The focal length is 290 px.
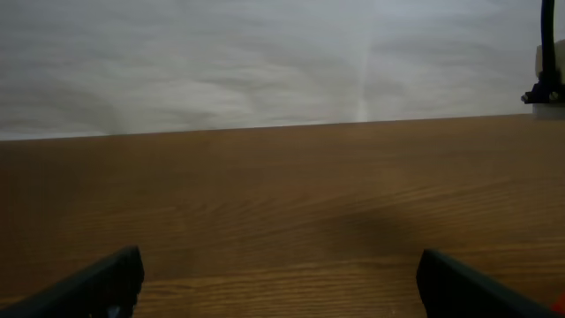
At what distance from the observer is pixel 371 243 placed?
34.0 cm

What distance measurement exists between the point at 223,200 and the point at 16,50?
48.5 cm

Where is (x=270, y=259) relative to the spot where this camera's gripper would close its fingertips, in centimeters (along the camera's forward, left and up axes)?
(22.5, 0.7, -7.6)

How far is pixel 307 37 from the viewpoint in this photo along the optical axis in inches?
22.27

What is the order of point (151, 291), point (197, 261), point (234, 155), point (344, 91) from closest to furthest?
point (151, 291) → point (197, 261) → point (234, 155) → point (344, 91)

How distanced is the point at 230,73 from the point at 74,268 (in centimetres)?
42.4

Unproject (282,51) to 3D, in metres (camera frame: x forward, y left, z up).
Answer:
(0.574, -0.012, 0.217)

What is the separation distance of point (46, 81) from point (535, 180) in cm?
88.3

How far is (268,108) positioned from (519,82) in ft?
1.94

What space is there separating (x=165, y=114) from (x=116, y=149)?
0.12 meters

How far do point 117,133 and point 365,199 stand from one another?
1.738 ft

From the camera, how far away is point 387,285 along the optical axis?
28.8 cm

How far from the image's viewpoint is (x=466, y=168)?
484 millimetres

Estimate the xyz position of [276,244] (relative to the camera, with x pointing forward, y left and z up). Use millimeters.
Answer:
(340, -1, -100)

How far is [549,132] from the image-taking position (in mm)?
607

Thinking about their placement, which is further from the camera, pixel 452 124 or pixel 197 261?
pixel 452 124

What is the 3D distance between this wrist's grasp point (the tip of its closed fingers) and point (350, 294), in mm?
221

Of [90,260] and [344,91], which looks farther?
[344,91]

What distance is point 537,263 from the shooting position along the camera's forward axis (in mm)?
309

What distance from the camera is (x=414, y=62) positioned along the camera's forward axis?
2.014 feet

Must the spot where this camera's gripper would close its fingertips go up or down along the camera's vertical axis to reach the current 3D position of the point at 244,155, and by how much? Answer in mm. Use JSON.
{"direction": "up", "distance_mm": 43}

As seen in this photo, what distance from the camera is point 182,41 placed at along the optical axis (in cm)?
54.5

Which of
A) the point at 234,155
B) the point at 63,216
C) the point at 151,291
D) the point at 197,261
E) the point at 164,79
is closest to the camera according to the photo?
the point at 151,291

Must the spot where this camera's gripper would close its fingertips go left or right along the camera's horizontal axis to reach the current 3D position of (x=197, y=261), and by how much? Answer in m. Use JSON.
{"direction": "left", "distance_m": 0.088}

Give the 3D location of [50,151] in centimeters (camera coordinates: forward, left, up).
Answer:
(56.1, 44.6, 1.6)

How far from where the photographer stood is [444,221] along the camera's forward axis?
14.60 inches

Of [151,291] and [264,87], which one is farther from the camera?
[264,87]
